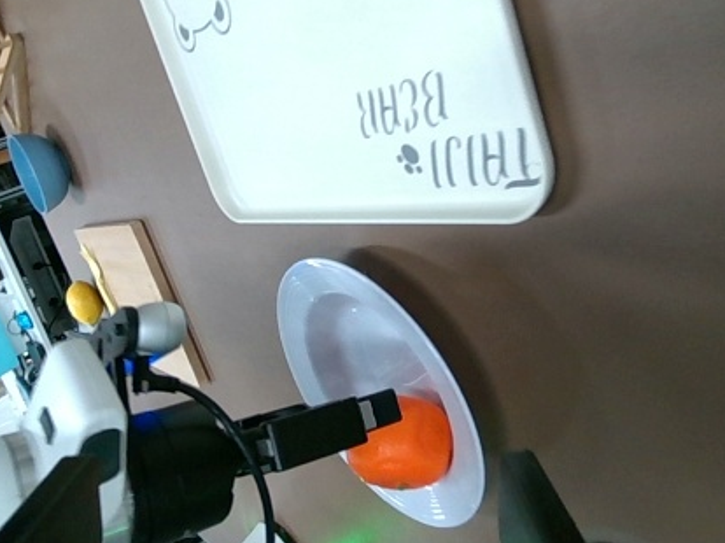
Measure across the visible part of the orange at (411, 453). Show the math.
Physical span ≈ 5.1 cm
Endpoints: (385, 428), (438, 478)
Span in pixels = √((438 − 385)² + (478 − 428)²) = 73 px
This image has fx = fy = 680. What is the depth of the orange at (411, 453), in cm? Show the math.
Distance = focal length × physical span ÷ span in pixels = 680 × 5.1 ÷ 73 = 47.5 cm
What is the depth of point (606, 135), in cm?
30.3
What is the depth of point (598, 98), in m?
0.30
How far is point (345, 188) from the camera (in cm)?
47.7
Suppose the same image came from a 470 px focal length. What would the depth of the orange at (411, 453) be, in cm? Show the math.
Distance = focal length × physical span ÷ span in pixels = 470 × 5.1 ÷ 73 = 32.8 cm
